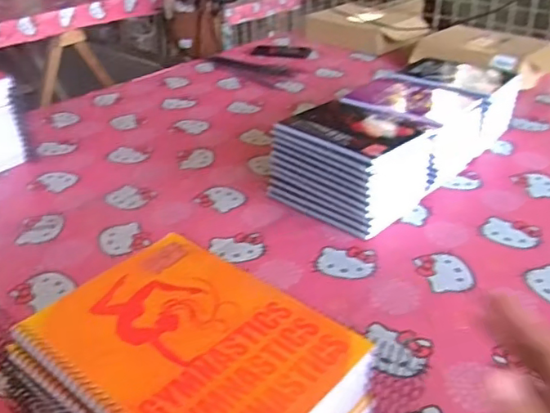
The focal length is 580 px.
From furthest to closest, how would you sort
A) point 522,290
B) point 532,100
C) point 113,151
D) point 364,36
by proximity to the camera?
point 364,36 > point 532,100 > point 113,151 > point 522,290

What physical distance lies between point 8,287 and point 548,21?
1558mm

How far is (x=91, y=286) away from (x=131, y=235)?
46.1cm

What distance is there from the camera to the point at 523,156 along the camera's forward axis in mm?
1118

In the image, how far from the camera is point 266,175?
1.069 metres

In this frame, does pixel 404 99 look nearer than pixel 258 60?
Yes

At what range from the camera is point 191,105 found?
54.27 inches

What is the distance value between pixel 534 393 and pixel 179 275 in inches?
9.83

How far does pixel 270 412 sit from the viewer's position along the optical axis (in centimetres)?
34.4

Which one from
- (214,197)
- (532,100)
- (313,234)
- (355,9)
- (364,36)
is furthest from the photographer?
(355,9)

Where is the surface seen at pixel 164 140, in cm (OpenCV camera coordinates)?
(-22.9, -13.7, 120.1)

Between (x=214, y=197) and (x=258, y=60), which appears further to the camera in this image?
(x=258, y=60)

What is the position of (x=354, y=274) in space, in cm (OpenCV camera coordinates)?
(10.9, 9.3, 81.5)

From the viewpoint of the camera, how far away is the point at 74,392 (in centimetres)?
35.8

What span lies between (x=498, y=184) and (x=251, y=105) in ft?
1.901

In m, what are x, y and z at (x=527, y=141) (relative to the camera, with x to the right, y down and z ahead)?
(0.499, -0.128, 1.177)

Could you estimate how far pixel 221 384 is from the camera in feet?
1.186

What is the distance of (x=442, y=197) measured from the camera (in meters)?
0.993

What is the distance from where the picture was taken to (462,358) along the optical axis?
0.672 meters

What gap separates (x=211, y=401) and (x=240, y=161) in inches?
31.20

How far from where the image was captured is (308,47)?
5.974ft

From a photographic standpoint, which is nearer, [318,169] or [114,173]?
[318,169]

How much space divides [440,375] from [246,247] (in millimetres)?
329
